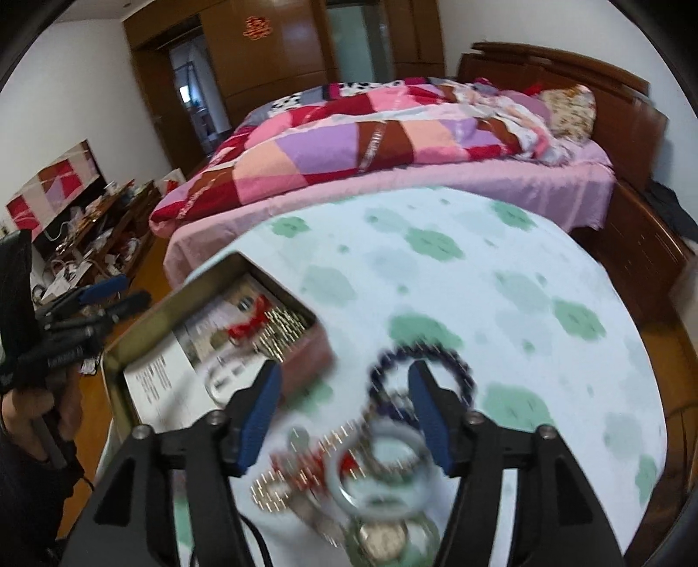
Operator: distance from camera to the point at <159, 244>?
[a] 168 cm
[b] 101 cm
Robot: a
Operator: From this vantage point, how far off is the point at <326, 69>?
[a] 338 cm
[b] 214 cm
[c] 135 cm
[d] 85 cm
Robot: b
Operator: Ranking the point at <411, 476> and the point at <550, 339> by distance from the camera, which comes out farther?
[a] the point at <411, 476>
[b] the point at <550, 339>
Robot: b
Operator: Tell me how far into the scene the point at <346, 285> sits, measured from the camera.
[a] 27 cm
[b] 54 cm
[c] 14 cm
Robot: a
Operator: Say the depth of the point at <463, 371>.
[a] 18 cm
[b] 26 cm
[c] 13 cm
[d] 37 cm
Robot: a
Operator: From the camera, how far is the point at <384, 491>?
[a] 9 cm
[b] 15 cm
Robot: b
